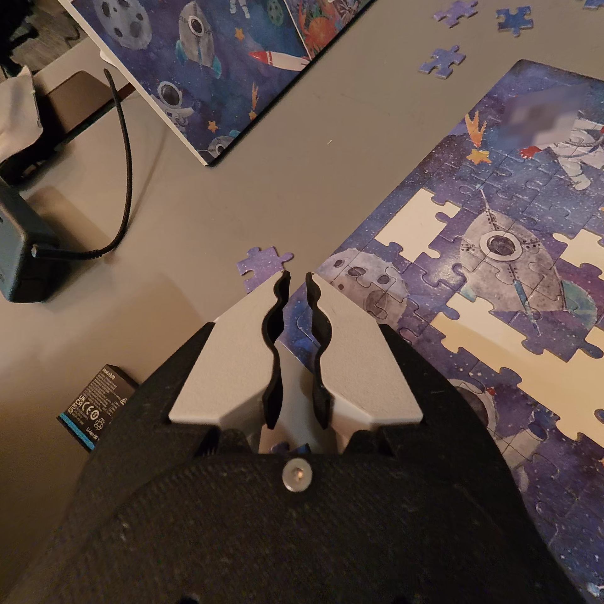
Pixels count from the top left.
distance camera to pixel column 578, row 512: 113 mm.
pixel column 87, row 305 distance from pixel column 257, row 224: 147 mm.
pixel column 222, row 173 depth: 222 mm.
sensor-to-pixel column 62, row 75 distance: 328 mm.
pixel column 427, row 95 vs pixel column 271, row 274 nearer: Pixel column 271, row 274.
